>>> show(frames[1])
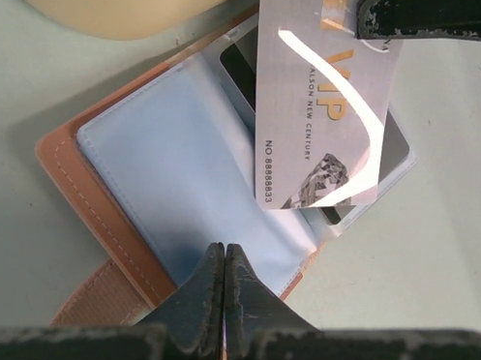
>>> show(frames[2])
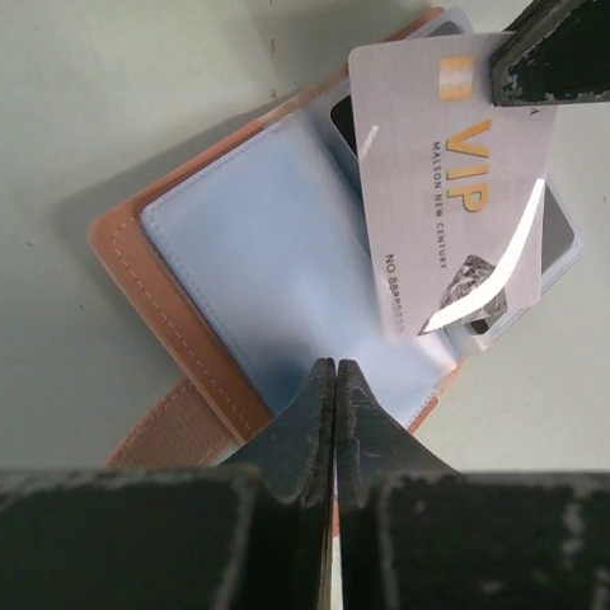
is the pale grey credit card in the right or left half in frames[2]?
Right
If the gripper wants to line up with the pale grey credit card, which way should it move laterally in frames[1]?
Right
